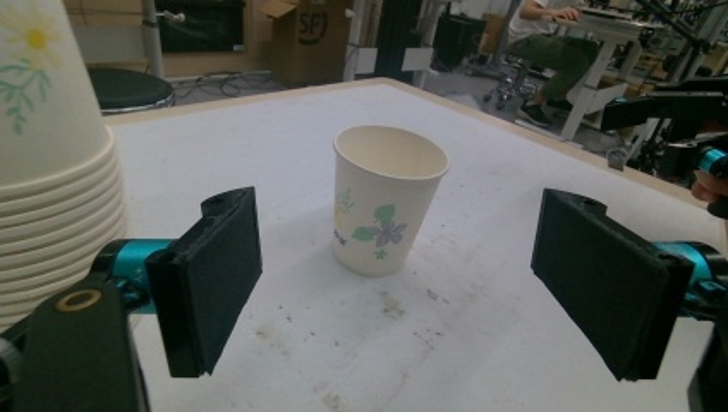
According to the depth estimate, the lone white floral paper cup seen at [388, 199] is 206 mm from the camera.
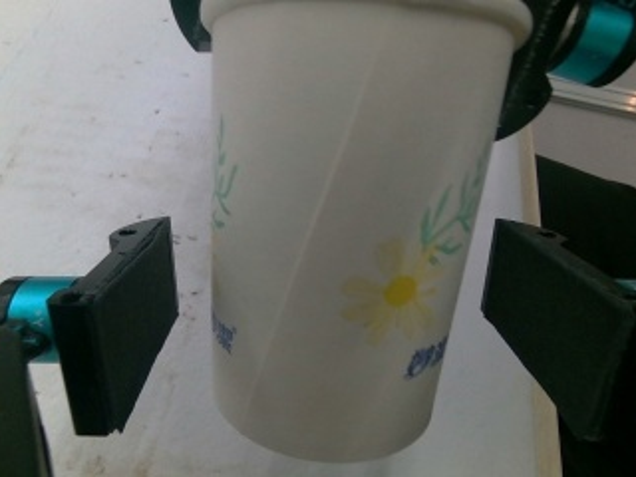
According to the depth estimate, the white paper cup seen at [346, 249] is 66 mm from the camera.
